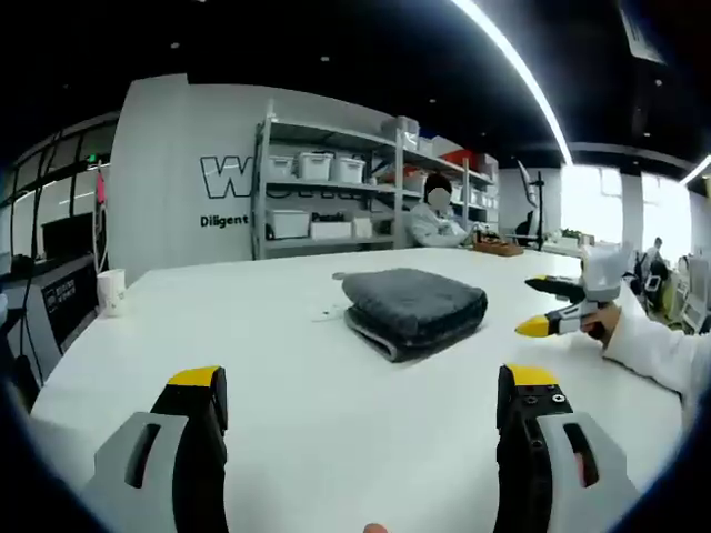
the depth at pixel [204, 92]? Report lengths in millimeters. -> 1630 mm
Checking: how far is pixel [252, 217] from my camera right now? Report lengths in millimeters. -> 2332 mm
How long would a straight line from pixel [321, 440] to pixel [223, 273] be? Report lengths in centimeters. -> 65.6 cm
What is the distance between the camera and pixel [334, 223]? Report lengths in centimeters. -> 249.0 cm
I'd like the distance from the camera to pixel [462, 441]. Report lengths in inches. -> 5.5 in
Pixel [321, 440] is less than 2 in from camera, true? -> nope
